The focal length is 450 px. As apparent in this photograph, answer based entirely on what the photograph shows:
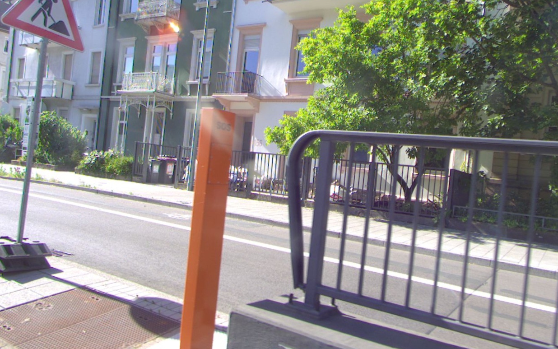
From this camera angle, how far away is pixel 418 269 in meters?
6.76

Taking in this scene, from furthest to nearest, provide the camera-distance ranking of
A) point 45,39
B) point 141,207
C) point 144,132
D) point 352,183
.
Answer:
point 144,132 > point 141,207 > point 45,39 > point 352,183

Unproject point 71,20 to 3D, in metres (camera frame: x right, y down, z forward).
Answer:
(-2.16, -1.55, 4.83)

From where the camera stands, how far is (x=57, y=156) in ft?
75.1

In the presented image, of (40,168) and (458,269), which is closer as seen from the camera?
(458,269)

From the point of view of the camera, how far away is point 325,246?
26.8 feet

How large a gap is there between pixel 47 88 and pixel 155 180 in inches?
610

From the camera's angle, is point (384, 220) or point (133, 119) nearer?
point (384, 220)

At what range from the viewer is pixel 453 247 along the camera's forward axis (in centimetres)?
842

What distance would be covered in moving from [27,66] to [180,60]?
16051mm

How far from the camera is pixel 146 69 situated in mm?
25713

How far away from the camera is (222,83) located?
22095 millimetres

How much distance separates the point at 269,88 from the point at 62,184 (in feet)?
30.9

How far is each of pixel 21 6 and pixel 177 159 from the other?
15378 mm

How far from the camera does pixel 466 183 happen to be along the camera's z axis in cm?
1193

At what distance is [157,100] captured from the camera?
24933 mm

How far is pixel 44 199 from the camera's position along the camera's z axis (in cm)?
1122

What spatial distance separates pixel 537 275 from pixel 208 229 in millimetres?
6022

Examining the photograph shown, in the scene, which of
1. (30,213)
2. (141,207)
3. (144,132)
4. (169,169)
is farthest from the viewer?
(144,132)

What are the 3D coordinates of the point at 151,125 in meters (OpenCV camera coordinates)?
(-7.12, -2.63, 25.68)

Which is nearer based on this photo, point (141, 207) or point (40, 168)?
point (141, 207)

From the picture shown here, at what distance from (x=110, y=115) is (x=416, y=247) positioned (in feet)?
76.6

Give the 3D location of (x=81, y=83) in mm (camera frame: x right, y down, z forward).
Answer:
(-12573, -5602, 29456)
